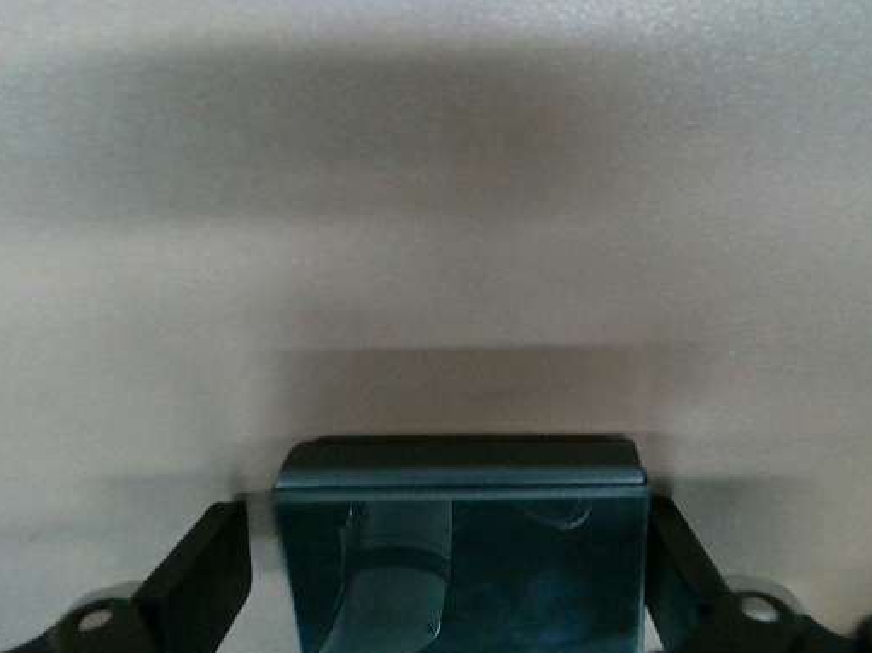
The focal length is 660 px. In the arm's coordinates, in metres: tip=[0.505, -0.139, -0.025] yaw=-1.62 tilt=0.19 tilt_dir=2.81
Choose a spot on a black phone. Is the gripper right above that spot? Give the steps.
Black phone: at (458, 558)
Going straight down, the gripper lands at: (443, 512)
Gap right in the image: about 0.007 m
Gap up in the image: about 0.015 m (as if seen from straight overhead; perspective puts the point's pixel below the landing spot)
Image right, in the arm's axes = (cos(yaw), sin(yaw)) = (cos(-1.62), sin(-1.62)) = (-0.049, -0.999)
Image up, in the arm's axes = (-sin(yaw), cos(yaw)) = (0.999, -0.049)
Move = gap right * image right + gap up * image up = 0.007 * (-0.049, -0.999) + 0.015 * (0.999, -0.049) = (0.015, -0.008) m
Goal = tip + move = (0.505, -0.139) + (0.015, -0.008) = (0.520, -0.147) m
Length of the move = sqrt(0.015^2 + (-0.008)^2) = 0.017 m
Lined up (within 0.02 m)? 0.017 < 0.02, so yes
